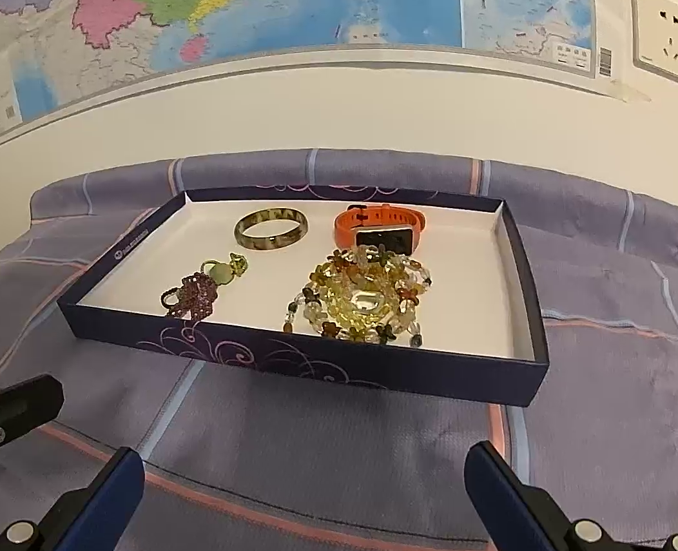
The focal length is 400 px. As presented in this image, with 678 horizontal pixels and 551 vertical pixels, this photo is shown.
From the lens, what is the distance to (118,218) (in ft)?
1.329

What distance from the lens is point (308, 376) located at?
0.648 feet

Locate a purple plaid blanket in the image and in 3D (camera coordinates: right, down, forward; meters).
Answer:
(624, 410), at (0.158, 0.065, 0.165)

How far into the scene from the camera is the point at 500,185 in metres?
0.358

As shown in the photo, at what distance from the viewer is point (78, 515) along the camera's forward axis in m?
0.058

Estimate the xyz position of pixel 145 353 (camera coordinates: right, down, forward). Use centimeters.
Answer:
(-11.9, 4.6, 22.0)

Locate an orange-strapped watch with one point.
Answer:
[382, 225]

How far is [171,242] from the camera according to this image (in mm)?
337

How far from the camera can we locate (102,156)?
471mm

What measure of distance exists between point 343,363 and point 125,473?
0.120 m

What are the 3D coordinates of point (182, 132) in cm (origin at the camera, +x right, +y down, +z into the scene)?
(-18.4, -18.0, 43.2)

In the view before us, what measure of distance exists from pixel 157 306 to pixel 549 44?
1.354ft

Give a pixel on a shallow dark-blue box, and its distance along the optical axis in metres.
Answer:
(301,362), 0.192 metres

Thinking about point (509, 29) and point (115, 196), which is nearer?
point (509, 29)

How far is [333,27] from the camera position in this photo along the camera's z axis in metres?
0.336

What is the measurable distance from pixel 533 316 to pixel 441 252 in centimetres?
10.8

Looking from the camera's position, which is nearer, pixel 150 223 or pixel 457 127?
pixel 150 223

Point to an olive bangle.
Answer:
[269, 227]

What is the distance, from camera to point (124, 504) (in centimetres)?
7.6

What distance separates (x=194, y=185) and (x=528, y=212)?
364mm
